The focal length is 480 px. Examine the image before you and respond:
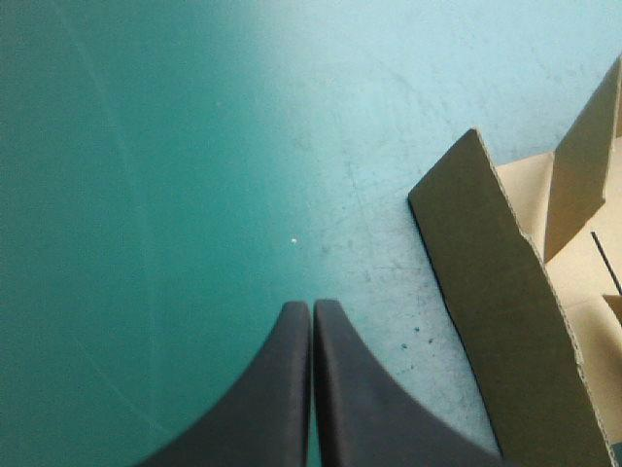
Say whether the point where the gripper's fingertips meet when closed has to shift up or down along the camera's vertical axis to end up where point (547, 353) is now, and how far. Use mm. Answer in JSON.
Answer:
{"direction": "down", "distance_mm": 36}

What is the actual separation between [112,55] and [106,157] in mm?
86

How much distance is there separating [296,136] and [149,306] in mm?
157

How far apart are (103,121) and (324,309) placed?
31.5 centimetres

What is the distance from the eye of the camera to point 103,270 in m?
0.33

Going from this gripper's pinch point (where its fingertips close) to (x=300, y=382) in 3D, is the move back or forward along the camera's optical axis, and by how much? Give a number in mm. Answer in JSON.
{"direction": "back", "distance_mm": 38}

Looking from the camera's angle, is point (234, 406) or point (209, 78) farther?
point (209, 78)

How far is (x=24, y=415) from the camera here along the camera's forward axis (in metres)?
0.31

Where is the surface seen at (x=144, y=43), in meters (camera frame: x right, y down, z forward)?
(-0.129, -0.132, 0.383)

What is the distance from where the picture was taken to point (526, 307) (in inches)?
9.25

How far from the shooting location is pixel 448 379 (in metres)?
0.30

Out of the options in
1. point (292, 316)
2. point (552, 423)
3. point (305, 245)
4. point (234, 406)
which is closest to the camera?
point (234, 406)

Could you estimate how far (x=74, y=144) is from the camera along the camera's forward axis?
1.191ft

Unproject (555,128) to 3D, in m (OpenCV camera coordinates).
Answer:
(0.173, -0.056, 0.339)

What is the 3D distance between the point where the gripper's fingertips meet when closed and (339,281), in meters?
0.20

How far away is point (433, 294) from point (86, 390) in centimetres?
23.3

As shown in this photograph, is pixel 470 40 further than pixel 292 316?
Yes

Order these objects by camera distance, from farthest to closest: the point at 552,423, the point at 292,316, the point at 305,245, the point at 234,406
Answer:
1. the point at 305,245
2. the point at 552,423
3. the point at 292,316
4. the point at 234,406

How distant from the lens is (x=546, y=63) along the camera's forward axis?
0.35 meters

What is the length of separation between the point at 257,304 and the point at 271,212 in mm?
64

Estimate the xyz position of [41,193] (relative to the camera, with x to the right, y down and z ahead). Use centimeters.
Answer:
(-19.4, -1.2, 35.4)

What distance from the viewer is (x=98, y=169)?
356 millimetres

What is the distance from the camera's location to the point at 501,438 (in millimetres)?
286

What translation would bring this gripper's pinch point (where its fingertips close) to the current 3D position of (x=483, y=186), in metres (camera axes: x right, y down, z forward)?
(0.087, -0.043, 0.124)

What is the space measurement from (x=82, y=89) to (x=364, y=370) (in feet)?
1.20

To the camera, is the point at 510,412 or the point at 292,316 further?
the point at 510,412

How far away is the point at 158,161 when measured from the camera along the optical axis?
0.35 meters
